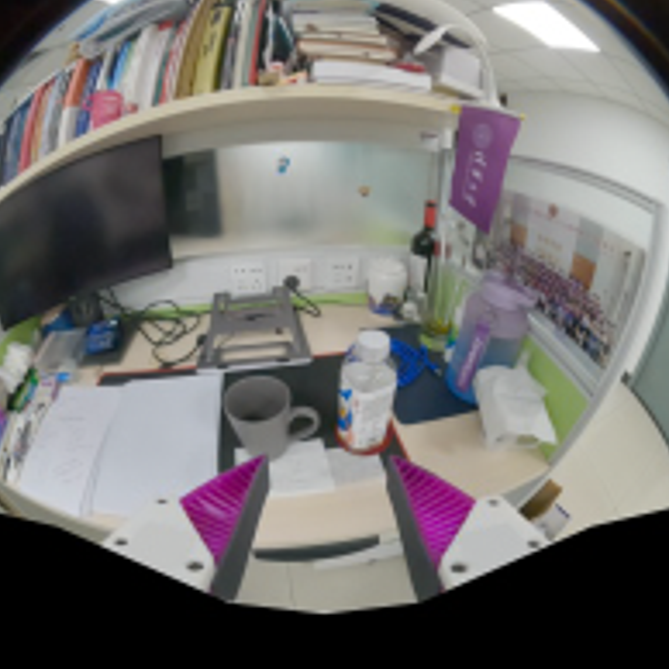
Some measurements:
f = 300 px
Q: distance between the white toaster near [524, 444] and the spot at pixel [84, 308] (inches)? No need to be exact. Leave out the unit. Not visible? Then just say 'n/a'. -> n/a
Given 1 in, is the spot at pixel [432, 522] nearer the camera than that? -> No.
